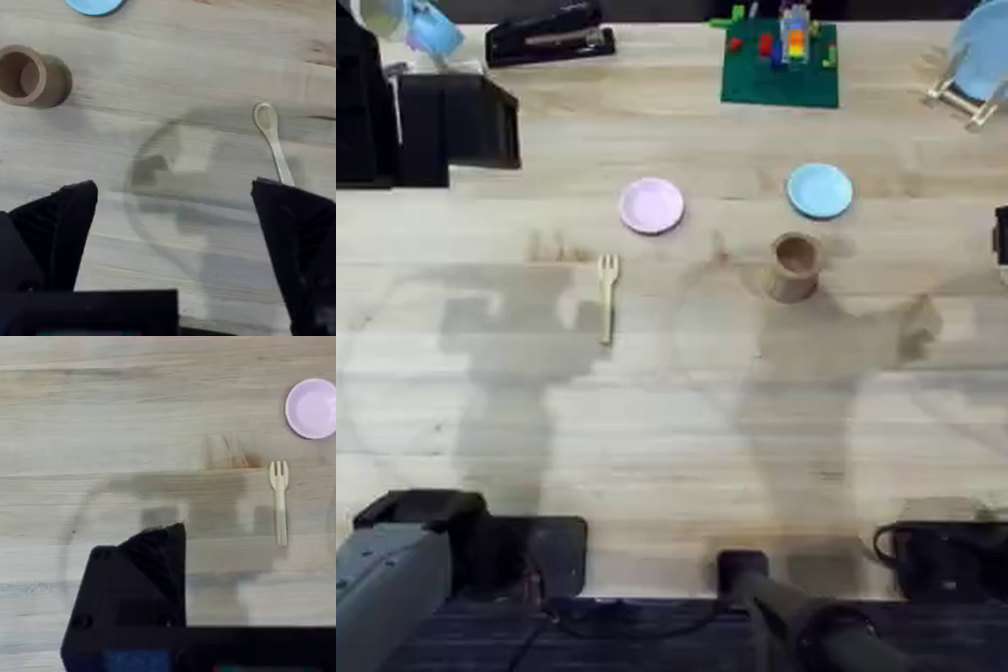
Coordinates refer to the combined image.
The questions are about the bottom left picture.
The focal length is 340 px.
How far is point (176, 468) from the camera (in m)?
0.448
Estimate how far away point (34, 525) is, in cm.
43.9
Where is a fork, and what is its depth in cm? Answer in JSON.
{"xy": [280, 498], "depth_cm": 45.5}
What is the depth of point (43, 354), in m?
0.438
